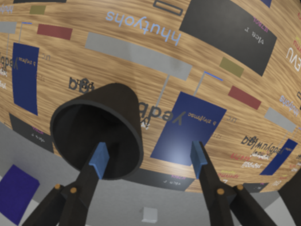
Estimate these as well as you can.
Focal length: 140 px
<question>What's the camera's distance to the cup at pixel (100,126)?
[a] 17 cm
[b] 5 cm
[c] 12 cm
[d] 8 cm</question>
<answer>[a] 17 cm</answer>
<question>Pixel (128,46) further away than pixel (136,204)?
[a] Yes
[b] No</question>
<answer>[b] No</answer>
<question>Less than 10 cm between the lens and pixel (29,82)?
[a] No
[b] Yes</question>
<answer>[a] No</answer>
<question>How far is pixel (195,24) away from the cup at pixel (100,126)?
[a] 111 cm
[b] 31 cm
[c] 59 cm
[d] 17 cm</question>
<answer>[d] 17 cm</answer>
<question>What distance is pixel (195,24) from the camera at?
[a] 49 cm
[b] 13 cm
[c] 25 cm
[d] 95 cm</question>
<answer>[b] 13 cm</answer>
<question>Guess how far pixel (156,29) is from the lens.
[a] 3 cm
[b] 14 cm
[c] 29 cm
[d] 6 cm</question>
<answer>[b] 14 cm</answer>
